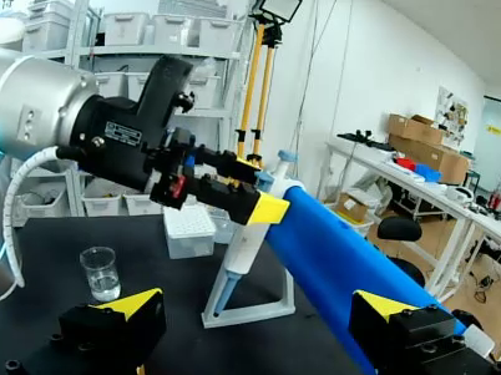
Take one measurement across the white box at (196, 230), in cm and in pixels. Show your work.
True span ≈ 10.7 cm
Edges: (166, 234), (215, 228)
Apparent span = sqrt((215 - 166)^2 + (234 - 228)^2) = 49 px
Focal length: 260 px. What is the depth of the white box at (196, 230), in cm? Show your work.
Depth = focal length * true span / apparent span = 260 * 10.7 / 49 = 56.8 cm
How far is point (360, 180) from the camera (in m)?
3.115
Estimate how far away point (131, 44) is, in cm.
132.5
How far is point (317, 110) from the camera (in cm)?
259.0
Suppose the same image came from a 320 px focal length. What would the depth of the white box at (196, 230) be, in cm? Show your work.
Depth = focal length * true span / apparent span = 320 * 10.7 / 49 = 69.9 cm
